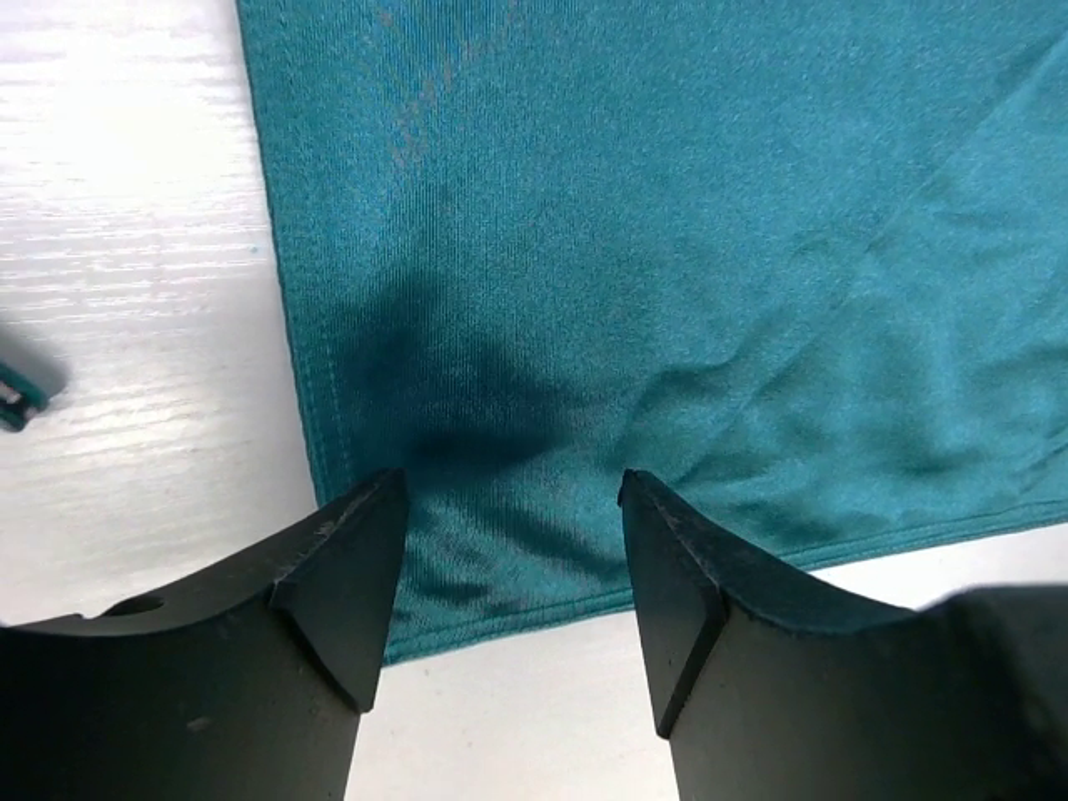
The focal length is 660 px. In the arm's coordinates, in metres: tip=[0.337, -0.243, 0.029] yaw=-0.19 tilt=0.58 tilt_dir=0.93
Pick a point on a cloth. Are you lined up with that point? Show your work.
Cloth: pixel (736, 249)
Where the gripper would land: (497, 451)
Gap right in the picture ≈ 0.060 m
Gap up in the picture ≈ 0.047 m
Picture right, in the arm's axes = (cos(yaw), sin(yaw)) = (cos(-0.19), sin(-0.19)) = (0.982, -0.189)
Picture up, in the arm's axes = (-sin(yaw), cos(yaw)) = (0.189, 0.982)
Move = gap right * picture right + gap up * picture up = 0.060 * (0.982, -0.189) + 0.047 * (0.189, 0.982) = (0.068, 0.035) m
Target = tip + move = (0.337, -0.243) + (0.068, 0.035) = (0.405, -0.208) m
Distance to move = sqrt(0.068^2 + 0.035^2) = 0.076 m
Lined up (within 0.02 m)? 0.076 >= 0.02, so no
